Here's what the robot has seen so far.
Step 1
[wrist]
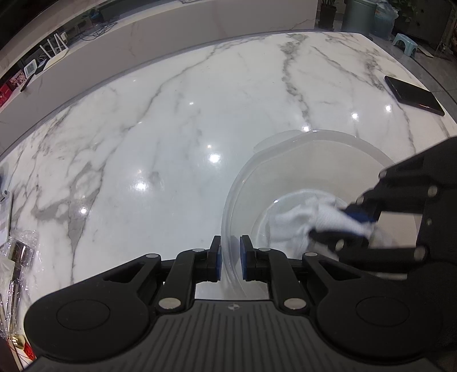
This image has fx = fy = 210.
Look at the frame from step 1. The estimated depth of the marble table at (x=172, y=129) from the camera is 269 millimetres.
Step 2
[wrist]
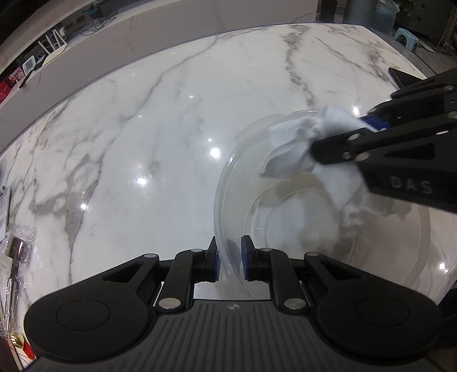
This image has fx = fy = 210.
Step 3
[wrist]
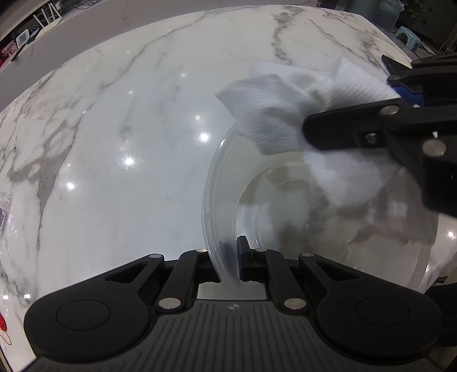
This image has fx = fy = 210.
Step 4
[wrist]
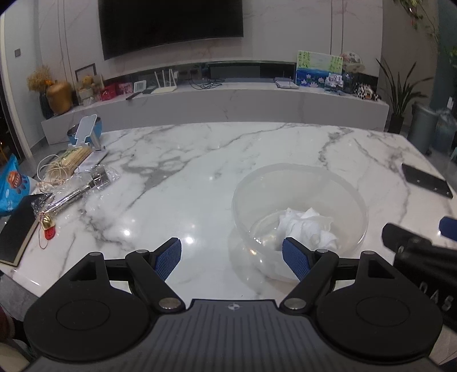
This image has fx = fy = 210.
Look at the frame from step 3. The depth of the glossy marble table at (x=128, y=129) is 209 millimetres.
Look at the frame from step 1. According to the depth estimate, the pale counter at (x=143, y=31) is 895 millimetres from the camera.
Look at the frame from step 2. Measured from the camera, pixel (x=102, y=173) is 231 millimetres away.
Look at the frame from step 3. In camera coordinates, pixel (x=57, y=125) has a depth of 214 millimetres.
